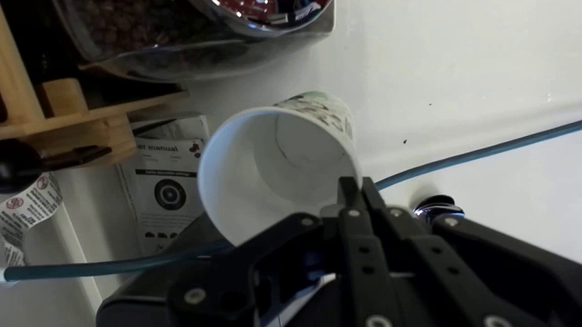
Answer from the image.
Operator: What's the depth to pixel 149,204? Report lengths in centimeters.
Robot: 44.3
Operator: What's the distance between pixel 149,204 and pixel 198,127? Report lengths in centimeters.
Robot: 13.1
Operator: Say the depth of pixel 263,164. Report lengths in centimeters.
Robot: 23.9
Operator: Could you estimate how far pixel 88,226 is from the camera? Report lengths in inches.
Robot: 15.3
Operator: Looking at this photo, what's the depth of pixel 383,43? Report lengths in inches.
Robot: 13.0
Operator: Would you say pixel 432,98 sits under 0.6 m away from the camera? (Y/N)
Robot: Y
